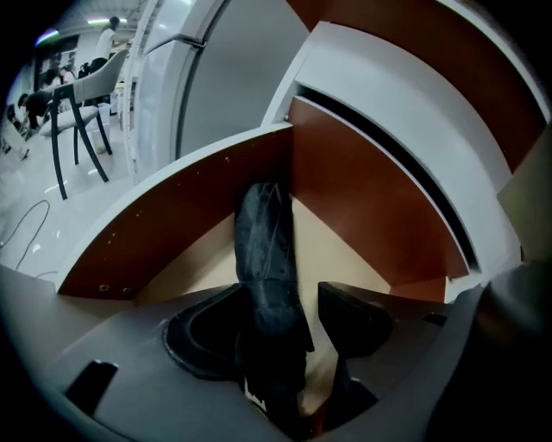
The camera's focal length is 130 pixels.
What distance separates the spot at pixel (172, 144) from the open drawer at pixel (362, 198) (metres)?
around 0.352 metres
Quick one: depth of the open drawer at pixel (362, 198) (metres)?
around 0.131 metres
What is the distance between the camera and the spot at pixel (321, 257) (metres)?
around 0.173 metres
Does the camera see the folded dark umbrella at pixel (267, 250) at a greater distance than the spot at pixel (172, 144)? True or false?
false
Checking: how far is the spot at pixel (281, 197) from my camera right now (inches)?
around 4.9 inches
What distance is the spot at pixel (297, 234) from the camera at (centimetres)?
around 18.3 centimetres
